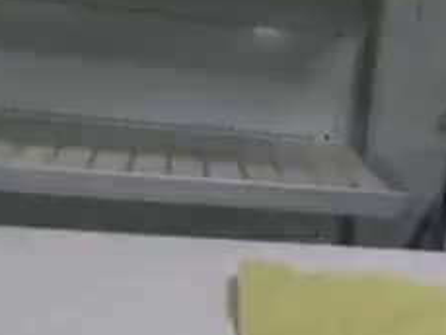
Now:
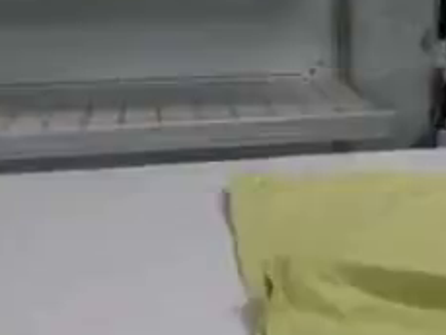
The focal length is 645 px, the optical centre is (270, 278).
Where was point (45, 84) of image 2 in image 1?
[57, 116]
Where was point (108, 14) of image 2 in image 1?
[130, 55]
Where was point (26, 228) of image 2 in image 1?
[9, 295]
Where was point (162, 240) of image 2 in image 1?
[154, 330]
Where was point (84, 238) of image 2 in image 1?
[70, 316]
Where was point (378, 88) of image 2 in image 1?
[391, 165]
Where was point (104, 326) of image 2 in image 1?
out of view
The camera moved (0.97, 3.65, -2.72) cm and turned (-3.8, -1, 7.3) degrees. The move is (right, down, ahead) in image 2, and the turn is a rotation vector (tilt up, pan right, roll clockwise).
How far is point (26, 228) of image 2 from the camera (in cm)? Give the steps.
Same point in image 1: (9, 295)
Lens distortion: small
With the camera's turn undone = (9, 295) rotated by (3.8, 1, -7.3) degrees = (24, 284)
Shift in y = 284 − 228 = 56 px
Pixels from centre = 284 − 278 = 6 px
Depth = (focal length × move down − pixels from centre × move ahead) / shift = (645 × 3.65 − 6 × (-2.72)) / 56 = (2354.25 − (-16.32)) / 56 = 2370.57 / 56 = 42.3 cm
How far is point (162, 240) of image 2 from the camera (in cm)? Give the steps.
Same point in image 1: (154, 330)
Lens distortion: small
With the camera's turn undone = (154, 330) rotated by (3.8, 1, -7.3) degrees = (171, 301)
Shift in y = 301 − 240 = 61 px
Pixels from centre = 301 − 278 = 23 px
Depth = (focal length × move down − pixels from centre × move ahead) / shift = (645 × 3.65 − 23 × (-2.72)) / 61 = (2354.25 − (-62.56)) / 61 = 2416.81 / 61 = 39.6 cm
